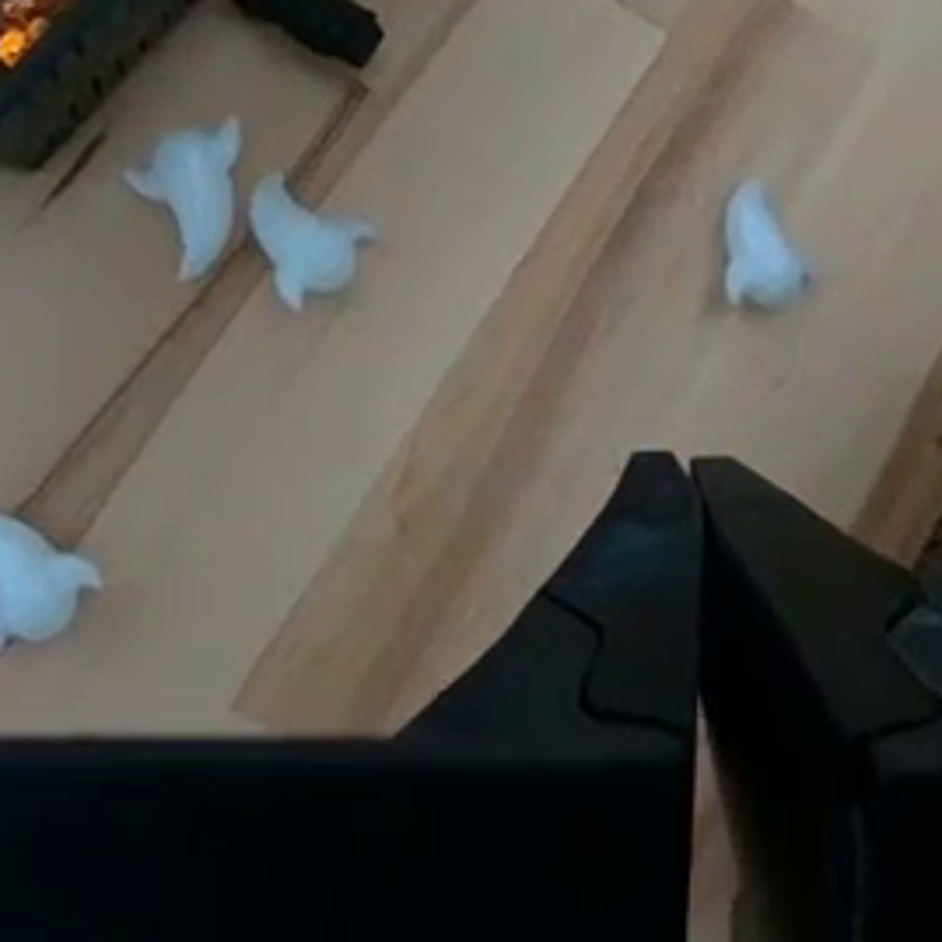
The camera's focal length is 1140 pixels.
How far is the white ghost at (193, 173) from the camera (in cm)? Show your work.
True size ≈ 2.5 cm
Edge pixels: (172, 135), (230, 239)
Apparent size = √((230 − 172)² + (239 − 135)²) = 119 px
Distance = focal length × true size ÷ apparent size = 1140 × 2.5 ÷ 119 = 23.9 cm
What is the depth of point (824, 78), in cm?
27.2
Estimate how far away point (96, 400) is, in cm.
23.2
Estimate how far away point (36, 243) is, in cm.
23.7
